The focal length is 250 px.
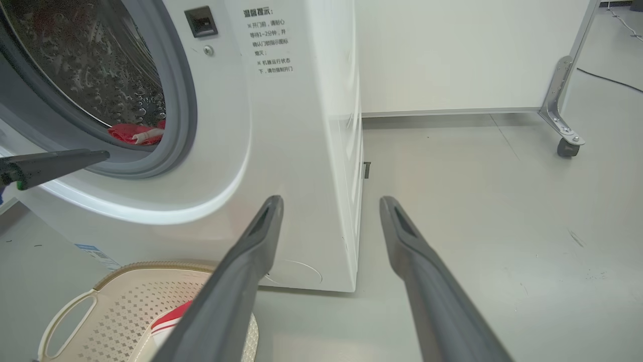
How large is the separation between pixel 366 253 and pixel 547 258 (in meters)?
0.362

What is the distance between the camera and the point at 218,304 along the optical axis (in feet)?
0.208

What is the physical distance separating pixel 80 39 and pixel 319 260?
64.0 cm

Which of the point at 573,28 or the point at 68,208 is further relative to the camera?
the point at 573,28

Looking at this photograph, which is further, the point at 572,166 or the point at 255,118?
the point at 572,166

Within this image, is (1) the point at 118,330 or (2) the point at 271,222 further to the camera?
(1) the point at 118,330

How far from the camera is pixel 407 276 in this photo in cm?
8.4

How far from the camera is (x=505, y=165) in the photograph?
692mm

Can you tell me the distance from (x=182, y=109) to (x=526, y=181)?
0.787 meters

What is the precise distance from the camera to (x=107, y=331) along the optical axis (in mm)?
409

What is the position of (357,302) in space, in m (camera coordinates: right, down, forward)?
(0.070, 0.204, 0.475)

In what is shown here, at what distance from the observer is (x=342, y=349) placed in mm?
418

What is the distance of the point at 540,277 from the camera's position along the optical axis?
45.5 cm

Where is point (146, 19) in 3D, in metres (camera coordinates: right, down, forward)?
(-0.145, -0.148, 0.200)

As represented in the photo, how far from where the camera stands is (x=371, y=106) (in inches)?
32.77

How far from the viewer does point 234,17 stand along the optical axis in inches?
7.04

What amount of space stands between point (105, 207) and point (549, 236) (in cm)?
85.3

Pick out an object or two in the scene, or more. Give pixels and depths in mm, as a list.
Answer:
- black caster [564,146]: 663 mm
- white wall [451,51]: 680 mm
